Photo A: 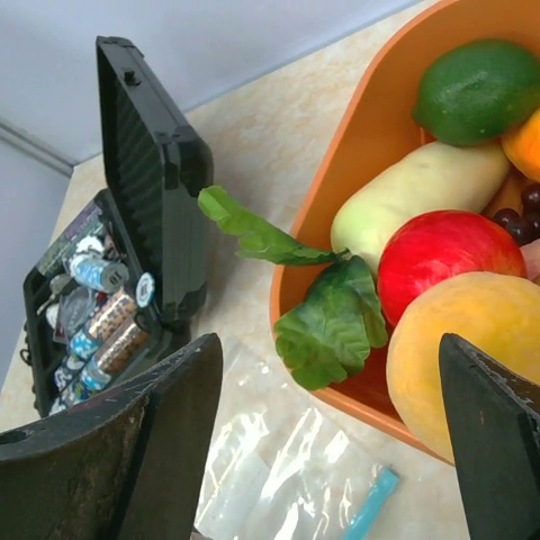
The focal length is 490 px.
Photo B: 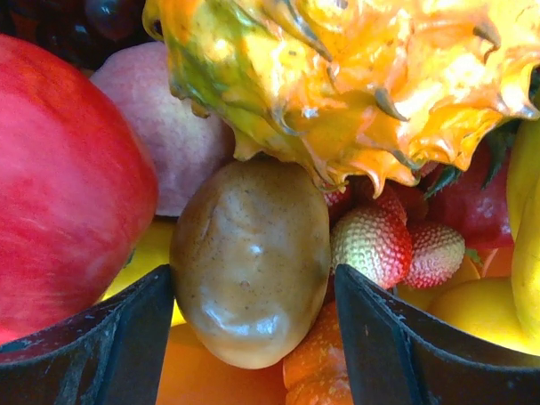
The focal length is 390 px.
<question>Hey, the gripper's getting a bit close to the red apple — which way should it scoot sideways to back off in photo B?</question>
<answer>right</answer>
